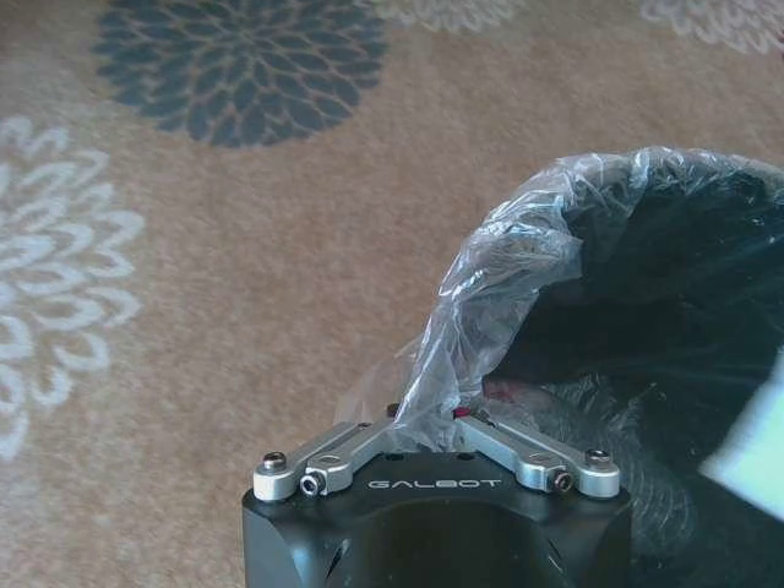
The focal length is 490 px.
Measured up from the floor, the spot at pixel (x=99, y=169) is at 0.0 centimeters.
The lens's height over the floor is 47.9 centimeters.
